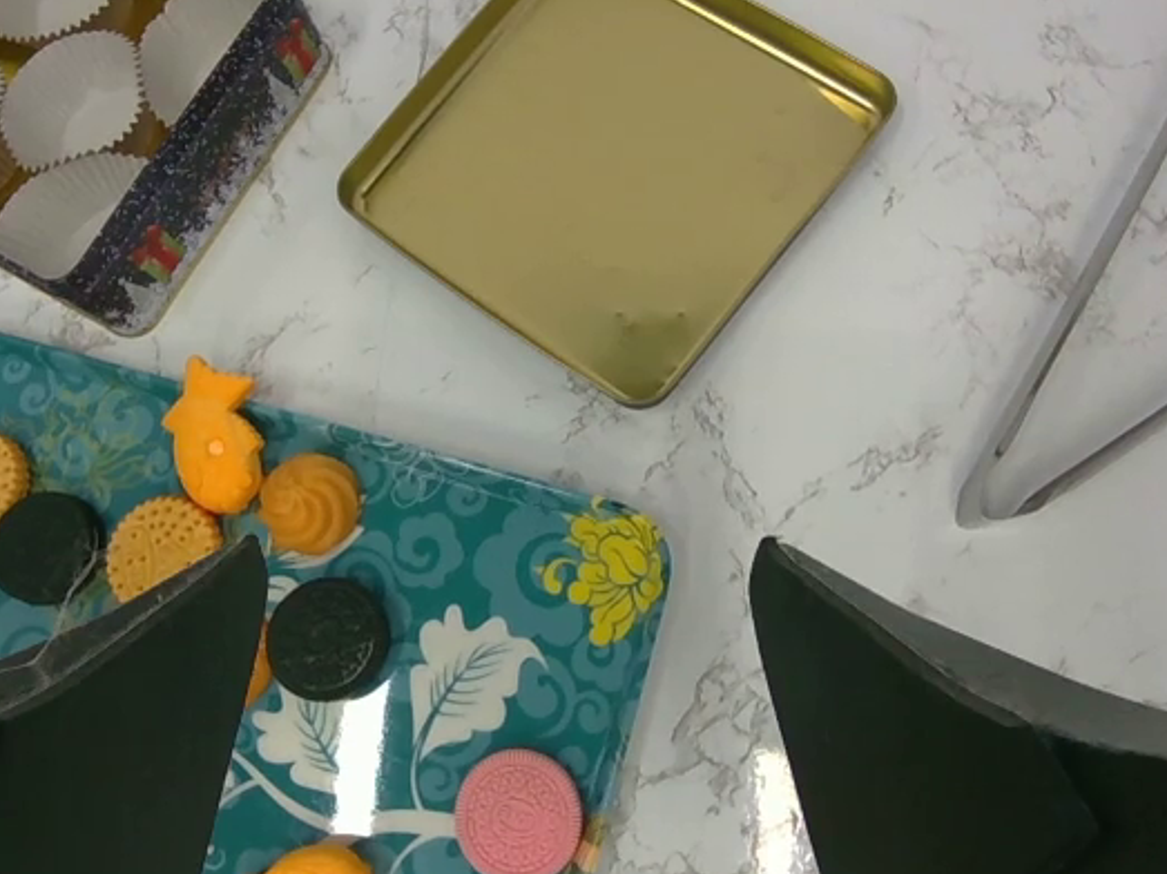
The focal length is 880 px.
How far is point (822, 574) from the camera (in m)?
0.125
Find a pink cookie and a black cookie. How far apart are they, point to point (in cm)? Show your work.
Pink cookie: pixel (518, 814), depth ≈ 29.9 cm
Black cookie: pixel (329, 636), depth ≈ 32.0 cm
Difference across the image ≈ 9.0 cm
Depth difference = 32.0 - 29.9 = 2.1 cm
Total distance = √(difference across the image² + depth difference²) = √(9.0² + 2.1²) = 9.2 cm
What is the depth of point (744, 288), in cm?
33.8
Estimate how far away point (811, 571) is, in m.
0.126
